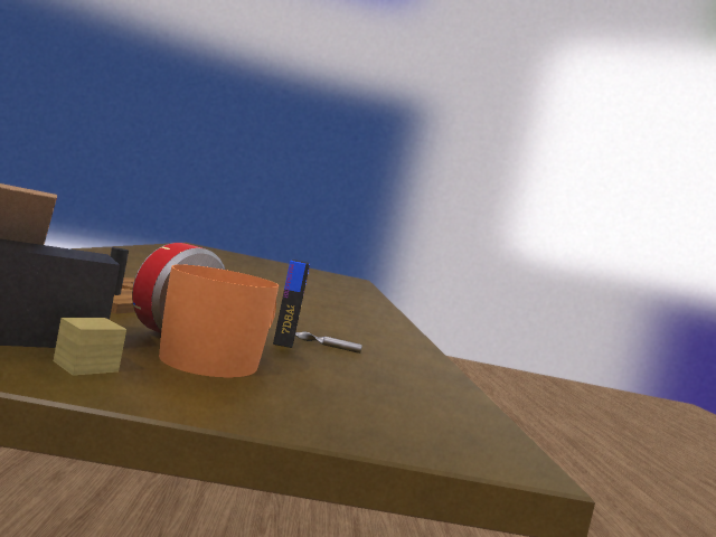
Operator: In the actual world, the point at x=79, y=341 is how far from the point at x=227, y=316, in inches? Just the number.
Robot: 4
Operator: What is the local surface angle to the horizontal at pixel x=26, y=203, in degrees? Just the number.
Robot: 45
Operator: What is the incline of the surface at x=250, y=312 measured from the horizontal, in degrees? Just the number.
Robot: 88
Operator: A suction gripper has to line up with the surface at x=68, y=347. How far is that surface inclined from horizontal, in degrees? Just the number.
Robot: 90
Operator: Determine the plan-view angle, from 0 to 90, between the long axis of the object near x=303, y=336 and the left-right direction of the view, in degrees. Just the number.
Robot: 5
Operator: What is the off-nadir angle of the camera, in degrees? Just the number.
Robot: 87
